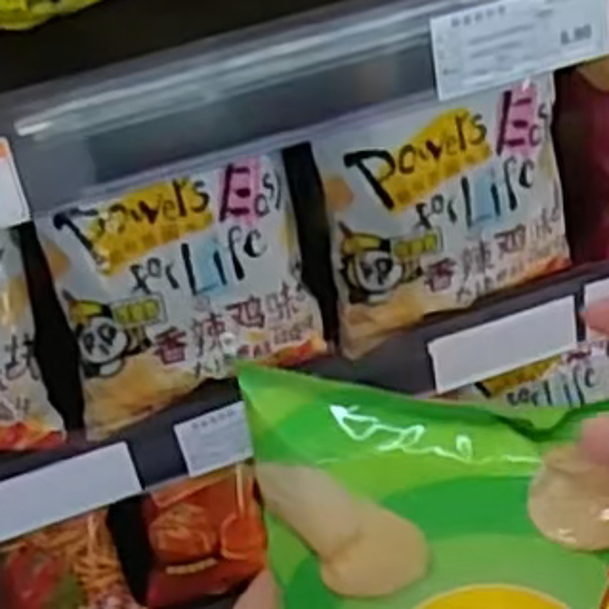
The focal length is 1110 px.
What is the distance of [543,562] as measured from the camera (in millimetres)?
361

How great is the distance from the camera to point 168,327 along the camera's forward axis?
62.4 cm

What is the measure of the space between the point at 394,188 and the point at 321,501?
29.9 cm

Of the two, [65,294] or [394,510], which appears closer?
[394,510]

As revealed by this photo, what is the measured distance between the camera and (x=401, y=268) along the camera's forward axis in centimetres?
65.1

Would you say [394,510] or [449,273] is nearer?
[394,510]

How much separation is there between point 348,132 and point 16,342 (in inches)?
8.72

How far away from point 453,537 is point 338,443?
0.158 ft

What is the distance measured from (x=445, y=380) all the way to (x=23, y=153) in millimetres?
294

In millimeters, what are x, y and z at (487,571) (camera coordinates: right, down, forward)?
(59, 87, 361)

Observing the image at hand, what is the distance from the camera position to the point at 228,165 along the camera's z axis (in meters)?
0.614

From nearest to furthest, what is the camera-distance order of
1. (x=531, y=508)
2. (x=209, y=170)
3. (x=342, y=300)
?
1. (x=531, y=508)
2. (x=209, y=170)
3. (x=342, y=300)

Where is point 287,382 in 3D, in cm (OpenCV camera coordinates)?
(-0.6, 2.5, 35.6)

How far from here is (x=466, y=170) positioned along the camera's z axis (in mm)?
636

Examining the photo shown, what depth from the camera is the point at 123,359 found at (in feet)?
2.063

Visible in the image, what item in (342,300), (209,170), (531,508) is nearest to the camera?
(531,508)

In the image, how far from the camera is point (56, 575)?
31.94 inches

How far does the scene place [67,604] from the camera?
819mm

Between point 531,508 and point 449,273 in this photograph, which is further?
point 449,273

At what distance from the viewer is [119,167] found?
661 millimetres

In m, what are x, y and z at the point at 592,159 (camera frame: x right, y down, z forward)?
(0.174, -0.087, 0.695)

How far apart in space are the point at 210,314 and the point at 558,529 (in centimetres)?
31.4

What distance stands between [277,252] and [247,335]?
5.0cm
